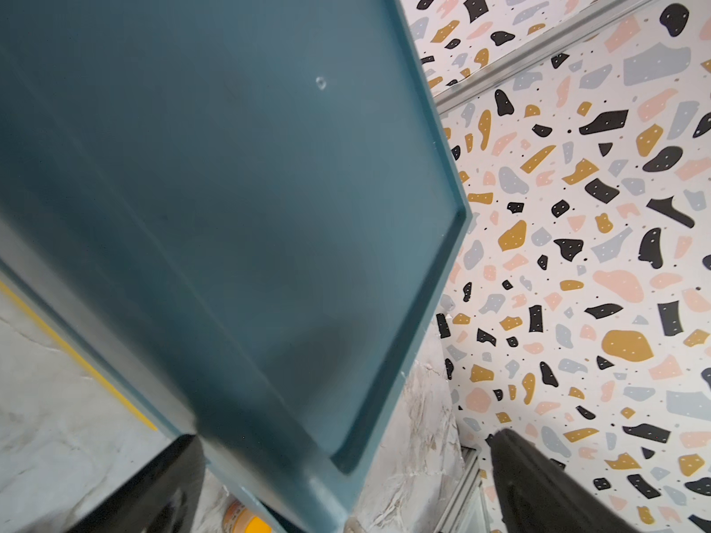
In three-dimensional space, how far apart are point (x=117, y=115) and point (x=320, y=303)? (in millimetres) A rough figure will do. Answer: roughly 68 millimeters
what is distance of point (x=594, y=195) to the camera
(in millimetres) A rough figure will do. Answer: Estimated at 513 millimeters.
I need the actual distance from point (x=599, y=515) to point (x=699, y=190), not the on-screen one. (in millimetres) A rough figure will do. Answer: Around 607 millimeters, point to point.
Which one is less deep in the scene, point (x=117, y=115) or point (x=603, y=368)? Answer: The closer one is point (x=117, y=115).
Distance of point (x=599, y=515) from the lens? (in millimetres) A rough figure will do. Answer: It's 60 millimeters away.
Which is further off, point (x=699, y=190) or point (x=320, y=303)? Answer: Point (x=699, y=190) is more distant.
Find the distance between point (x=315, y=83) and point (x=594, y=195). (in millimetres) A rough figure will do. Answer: That's roughly 578 millimeters.
